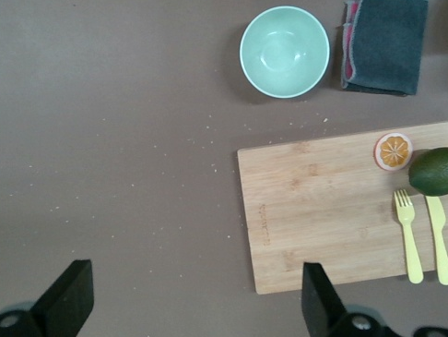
### The orange slice narrower than 3 cm?
A) No B) Yes
A)

### If the robot picked up the orange slice, which horizontal direction would it need to carry it to reach the wooden cutting board near <319, 203>?
A) right B) left
B)

### relative to the orange slice, is the wooden cutting board near <319, 203> down or up in the photo
A) up B) down
B)

